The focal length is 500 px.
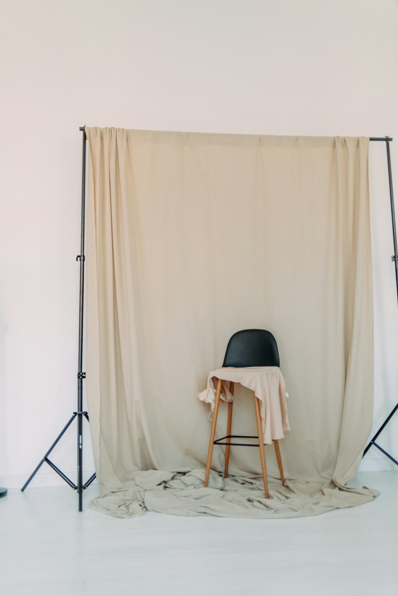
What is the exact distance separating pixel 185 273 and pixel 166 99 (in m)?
1.17

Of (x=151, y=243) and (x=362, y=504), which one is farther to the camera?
(x=151, y=243)

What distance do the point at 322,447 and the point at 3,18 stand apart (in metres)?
3.38

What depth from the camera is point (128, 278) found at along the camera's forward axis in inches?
119

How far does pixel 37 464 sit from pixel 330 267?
2.19 meters

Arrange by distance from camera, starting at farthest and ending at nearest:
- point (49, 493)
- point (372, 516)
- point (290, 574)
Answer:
1. point (49, 493)
2. point (372, 516)
3. point (290, 574)

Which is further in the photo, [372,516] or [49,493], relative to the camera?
[49,493]

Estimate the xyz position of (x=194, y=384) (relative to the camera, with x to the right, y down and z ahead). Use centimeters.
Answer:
(-3, 53, 307)

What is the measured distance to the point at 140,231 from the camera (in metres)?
3.09

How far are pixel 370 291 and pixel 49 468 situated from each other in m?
2.26

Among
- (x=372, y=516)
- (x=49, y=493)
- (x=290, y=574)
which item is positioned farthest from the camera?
(x=49, y=493)

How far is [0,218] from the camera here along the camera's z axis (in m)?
3.10

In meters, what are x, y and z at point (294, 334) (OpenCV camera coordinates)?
(0.60, 0.23, 3.14)

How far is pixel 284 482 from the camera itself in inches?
114

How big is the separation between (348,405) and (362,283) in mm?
760

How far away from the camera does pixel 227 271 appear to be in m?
3.14

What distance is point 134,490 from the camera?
2752mm

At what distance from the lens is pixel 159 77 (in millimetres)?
3271

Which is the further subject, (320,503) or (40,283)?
(40,283)

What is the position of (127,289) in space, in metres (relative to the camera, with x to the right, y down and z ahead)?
(-0.43, -0.05, 3.01)

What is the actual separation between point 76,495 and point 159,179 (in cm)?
194

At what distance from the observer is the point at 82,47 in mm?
3219

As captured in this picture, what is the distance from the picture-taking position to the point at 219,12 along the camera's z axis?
3.36 m
